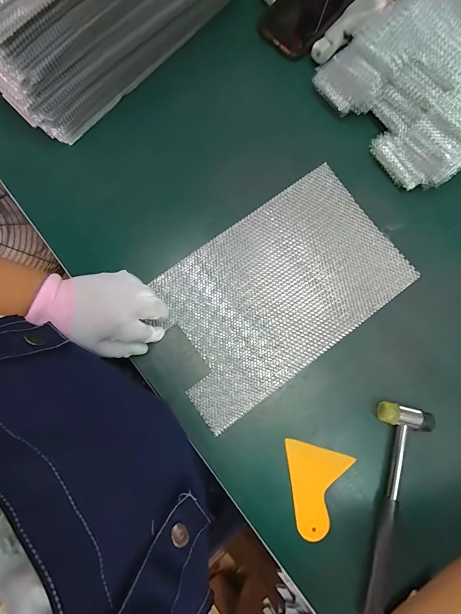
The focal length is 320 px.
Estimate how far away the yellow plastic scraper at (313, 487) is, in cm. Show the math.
Opposite edges: (313, 444), (313, 543)
True span ≈ 11.6 cm
Span in pixels = 543 - 444 = 99 px
Depth = focal length * true span / span in pixels = 320 * 11.6 / 99 = 37.5 cm
